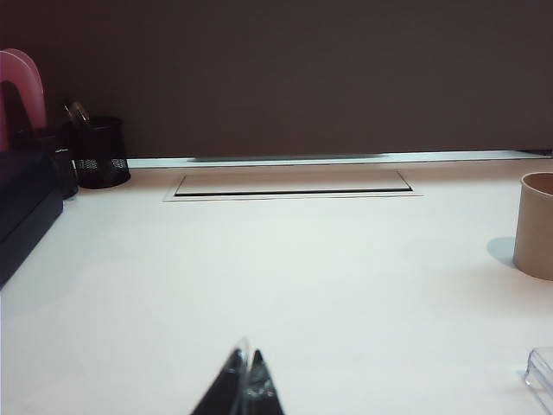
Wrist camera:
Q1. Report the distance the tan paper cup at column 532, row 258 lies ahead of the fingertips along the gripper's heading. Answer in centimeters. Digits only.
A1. 25.9

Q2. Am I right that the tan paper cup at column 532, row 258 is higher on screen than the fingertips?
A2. yes

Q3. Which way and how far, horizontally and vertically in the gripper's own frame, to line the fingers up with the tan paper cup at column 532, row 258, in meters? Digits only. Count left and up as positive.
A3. [-0.256, -0.156]

